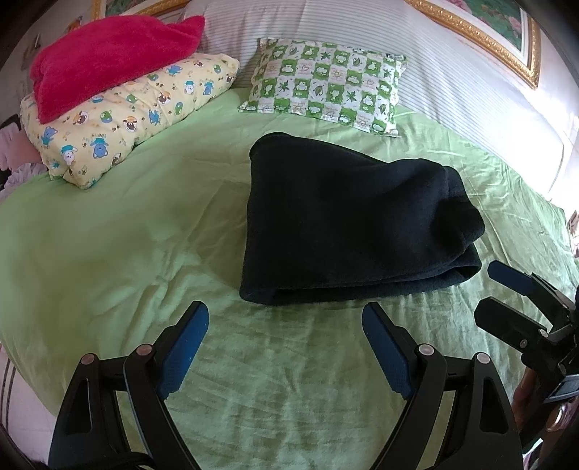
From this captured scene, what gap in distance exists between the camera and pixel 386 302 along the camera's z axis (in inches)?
7.11

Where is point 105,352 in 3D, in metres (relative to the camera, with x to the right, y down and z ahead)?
(-0.144, 0.088, 0.121)

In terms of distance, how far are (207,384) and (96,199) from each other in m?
0.290

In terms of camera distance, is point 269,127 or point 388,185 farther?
point 269,127

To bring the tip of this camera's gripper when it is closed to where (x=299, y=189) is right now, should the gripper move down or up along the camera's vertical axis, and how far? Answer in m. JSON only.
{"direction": "up", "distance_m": 0.077}

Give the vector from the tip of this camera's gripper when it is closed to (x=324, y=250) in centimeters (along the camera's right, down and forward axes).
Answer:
(2.8, -3.0, 2.3)

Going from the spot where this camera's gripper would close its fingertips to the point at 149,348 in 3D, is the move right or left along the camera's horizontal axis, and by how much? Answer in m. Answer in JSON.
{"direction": "left", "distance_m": 0.052}

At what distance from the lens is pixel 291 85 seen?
39.6 cm

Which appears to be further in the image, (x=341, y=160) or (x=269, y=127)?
(x=269, y=127)

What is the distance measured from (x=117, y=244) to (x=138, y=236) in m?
0.026

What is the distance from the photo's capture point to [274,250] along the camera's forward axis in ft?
0.493

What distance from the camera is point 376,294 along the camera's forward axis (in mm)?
182

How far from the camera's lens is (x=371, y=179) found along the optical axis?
0.608 ft

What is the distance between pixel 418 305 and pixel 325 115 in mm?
420

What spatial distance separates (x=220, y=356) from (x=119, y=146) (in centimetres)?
35.9

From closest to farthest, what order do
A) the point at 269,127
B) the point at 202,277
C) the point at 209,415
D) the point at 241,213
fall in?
the point at 209,415, the point at 202,277, the point at 241,213, the point at 269,127

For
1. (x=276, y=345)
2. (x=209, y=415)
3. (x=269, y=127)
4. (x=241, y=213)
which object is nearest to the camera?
(x=209, y=415)

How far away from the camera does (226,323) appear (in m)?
0.156

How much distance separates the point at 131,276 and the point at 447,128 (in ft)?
2.369

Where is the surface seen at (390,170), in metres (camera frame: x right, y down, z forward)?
(0.102, -0.070, 0.191)

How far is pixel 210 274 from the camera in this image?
18.4 centimetres

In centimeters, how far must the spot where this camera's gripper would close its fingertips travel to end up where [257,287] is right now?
2.2

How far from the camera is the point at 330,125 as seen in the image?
0.413m

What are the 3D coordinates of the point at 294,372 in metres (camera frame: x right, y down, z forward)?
(0.007, 0.088, 0.136)

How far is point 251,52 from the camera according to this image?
42.1cm

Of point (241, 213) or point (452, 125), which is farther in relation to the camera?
point (452, 125)

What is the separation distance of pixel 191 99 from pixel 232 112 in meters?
0.101
